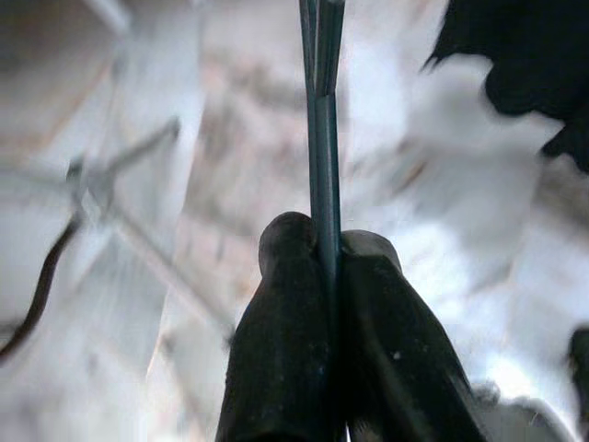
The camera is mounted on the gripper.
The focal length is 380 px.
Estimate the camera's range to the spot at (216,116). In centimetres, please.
I'd say 80.4 cm.

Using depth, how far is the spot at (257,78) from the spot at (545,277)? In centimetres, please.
Best guess: 66.5 cm.

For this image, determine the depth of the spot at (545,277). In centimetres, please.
Close to 62.7 cm.

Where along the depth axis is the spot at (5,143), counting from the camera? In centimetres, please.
About 85.8 cm.

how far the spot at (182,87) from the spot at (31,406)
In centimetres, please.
Somewhere around 75.1 cm.

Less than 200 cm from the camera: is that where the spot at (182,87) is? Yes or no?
yes

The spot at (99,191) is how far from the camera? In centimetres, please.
Estimated at 45.6 cm.

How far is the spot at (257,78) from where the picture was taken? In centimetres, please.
Somewhere near 80.5 cm.

